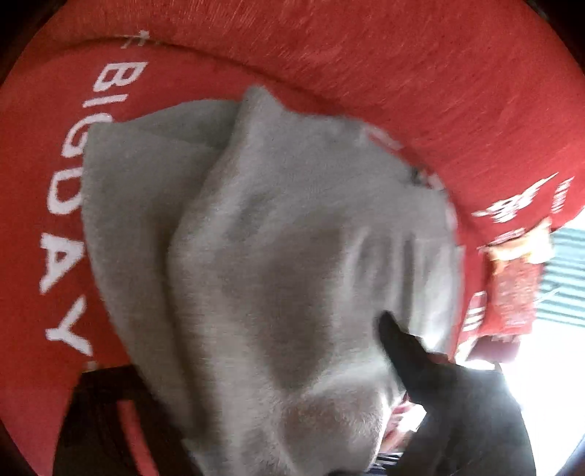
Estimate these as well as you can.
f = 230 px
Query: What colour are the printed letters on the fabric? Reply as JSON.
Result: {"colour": "white"}
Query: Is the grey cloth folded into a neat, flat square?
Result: No, the grey cloth is crumpled and bunched up.
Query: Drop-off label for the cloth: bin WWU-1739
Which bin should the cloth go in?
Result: Bin WWU-1739
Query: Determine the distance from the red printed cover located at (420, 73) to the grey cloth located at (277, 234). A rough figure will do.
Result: It comes to 0.16 meters.
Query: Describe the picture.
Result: A crumpled grey cloth lies on red fabric with white printing, with dark gripper fingers at the bottom edge.
